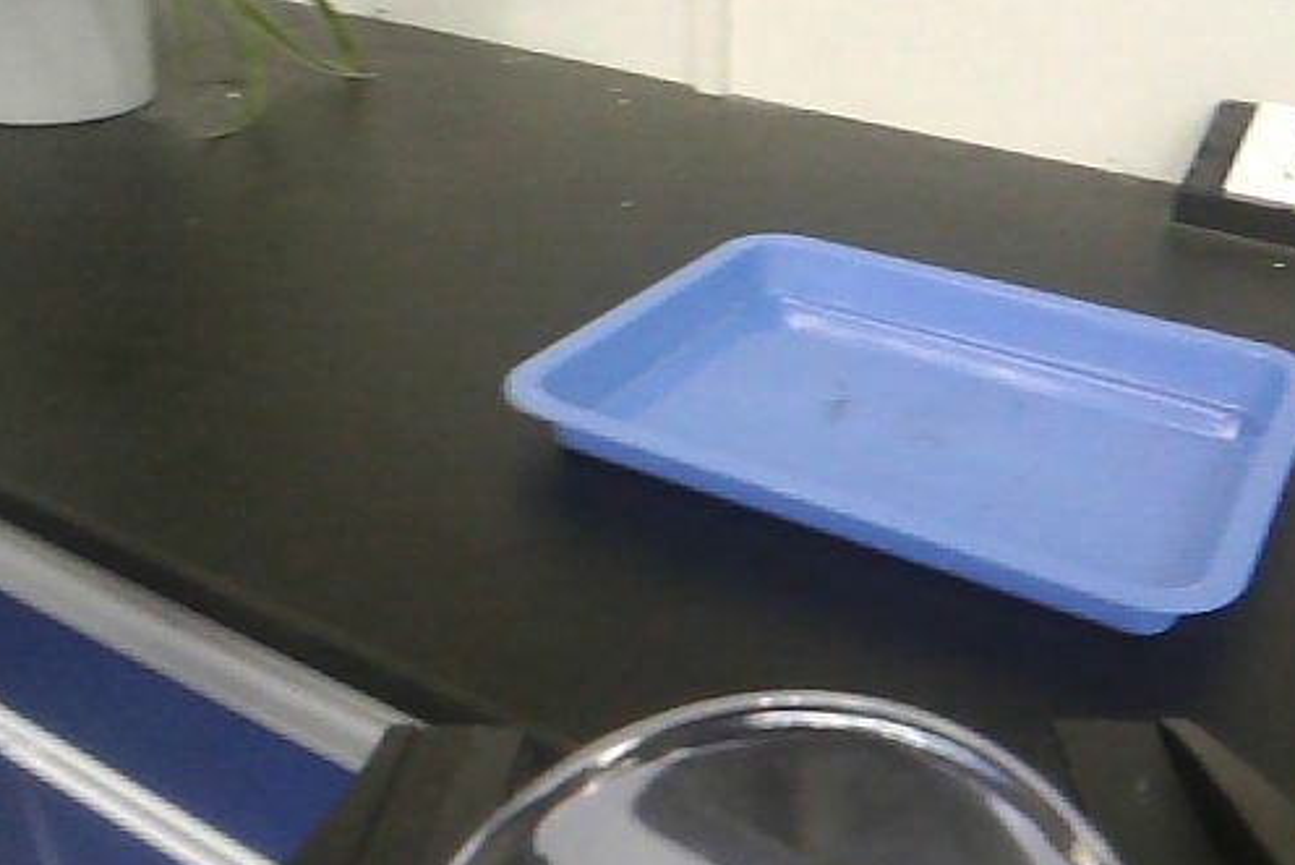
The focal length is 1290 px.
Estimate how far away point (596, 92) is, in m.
1.110
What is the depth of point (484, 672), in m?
0.462
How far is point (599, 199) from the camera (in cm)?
88.3
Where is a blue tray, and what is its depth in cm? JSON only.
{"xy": [1069, 453], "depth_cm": 61.6}
